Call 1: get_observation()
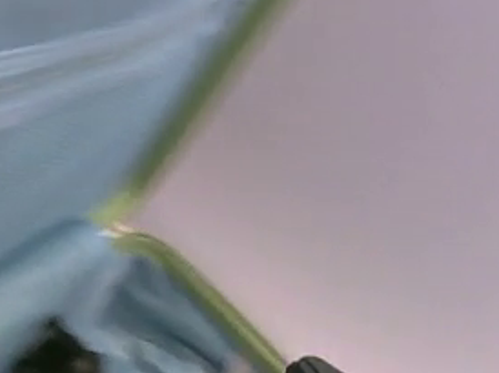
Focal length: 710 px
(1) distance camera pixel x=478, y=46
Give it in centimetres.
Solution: 68.5 cm
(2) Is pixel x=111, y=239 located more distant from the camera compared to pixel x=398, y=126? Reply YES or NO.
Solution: NO
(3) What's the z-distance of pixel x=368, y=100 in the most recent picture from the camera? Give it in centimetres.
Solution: 73.2 cm
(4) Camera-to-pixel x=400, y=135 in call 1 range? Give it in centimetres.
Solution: 73.2 cm
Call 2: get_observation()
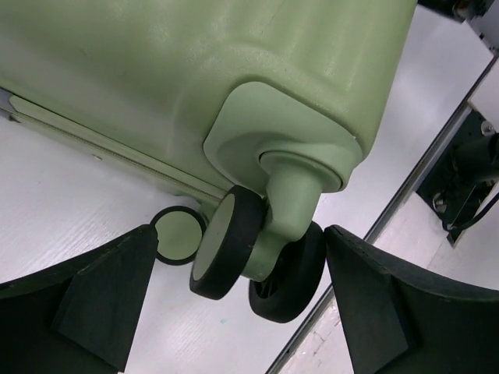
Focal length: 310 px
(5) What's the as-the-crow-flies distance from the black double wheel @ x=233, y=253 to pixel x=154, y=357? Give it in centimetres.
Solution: 24.5 cm
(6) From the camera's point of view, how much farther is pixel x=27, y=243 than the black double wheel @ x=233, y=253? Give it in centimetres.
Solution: 15.9 cm
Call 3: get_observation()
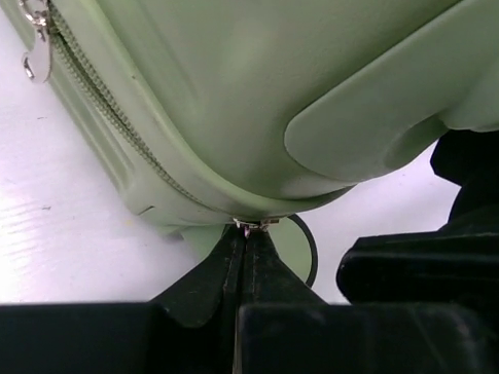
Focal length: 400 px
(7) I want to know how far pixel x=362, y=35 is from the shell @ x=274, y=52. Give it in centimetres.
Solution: 1.7 cm
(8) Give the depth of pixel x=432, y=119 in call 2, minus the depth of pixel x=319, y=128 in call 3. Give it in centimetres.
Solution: 39.8 cm
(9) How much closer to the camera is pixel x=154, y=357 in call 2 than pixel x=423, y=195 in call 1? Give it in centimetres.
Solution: 43.7 cm
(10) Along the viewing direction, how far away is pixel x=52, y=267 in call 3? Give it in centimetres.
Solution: 21.6 cm
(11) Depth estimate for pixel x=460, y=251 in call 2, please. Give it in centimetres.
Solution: 45.1 cm
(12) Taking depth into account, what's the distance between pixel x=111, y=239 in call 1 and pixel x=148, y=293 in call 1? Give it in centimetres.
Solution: 9.6 cm
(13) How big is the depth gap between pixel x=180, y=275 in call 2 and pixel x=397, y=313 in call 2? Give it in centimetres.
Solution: 25.1 cm
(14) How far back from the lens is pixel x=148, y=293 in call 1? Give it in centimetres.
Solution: 69.1 cm
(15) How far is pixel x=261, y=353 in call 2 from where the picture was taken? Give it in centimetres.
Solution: 33.8 cm
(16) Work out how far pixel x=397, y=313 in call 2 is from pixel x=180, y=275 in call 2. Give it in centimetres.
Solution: 28.1 cm
